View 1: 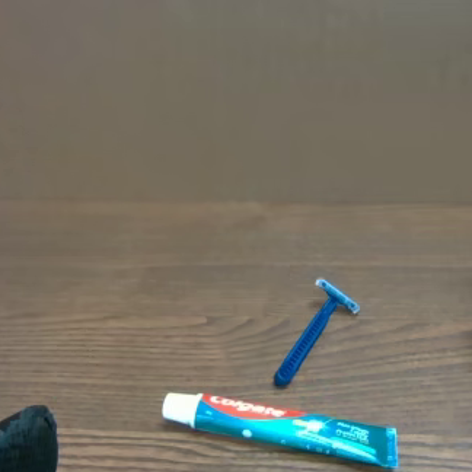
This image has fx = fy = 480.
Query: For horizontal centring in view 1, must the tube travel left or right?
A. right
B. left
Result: B
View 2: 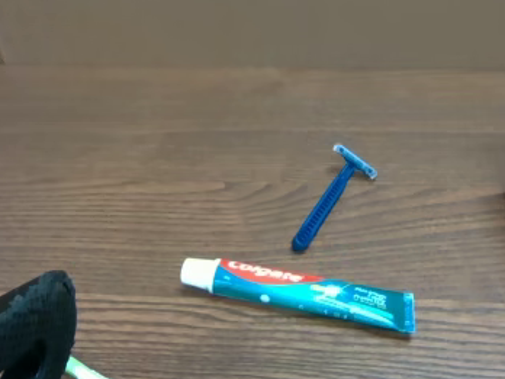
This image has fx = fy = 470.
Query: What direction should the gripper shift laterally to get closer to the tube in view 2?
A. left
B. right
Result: B
